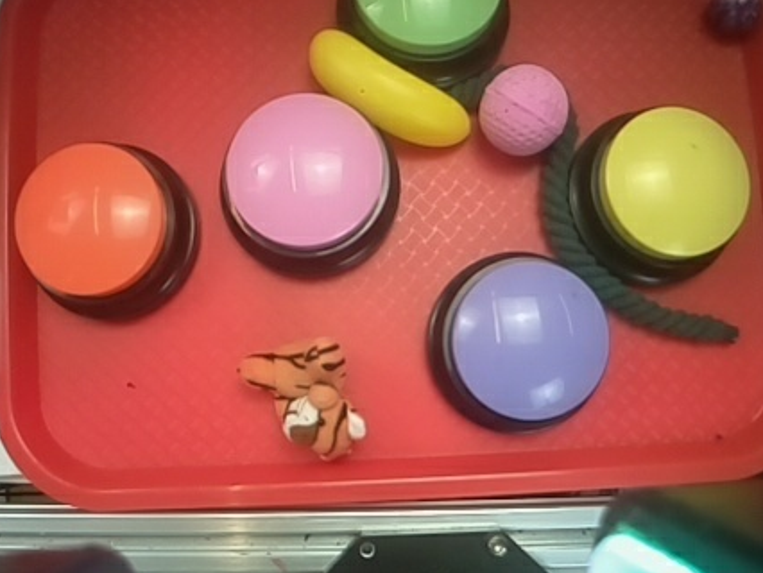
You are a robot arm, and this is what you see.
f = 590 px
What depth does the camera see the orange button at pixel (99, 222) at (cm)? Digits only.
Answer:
26.0
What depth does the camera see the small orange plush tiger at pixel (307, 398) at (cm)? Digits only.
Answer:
26.5
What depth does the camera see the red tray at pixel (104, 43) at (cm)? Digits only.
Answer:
30.1
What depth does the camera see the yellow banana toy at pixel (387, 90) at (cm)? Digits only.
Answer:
27.3
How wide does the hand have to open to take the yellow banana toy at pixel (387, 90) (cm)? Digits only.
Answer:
2.9
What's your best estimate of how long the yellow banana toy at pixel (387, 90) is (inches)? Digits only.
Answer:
3.4
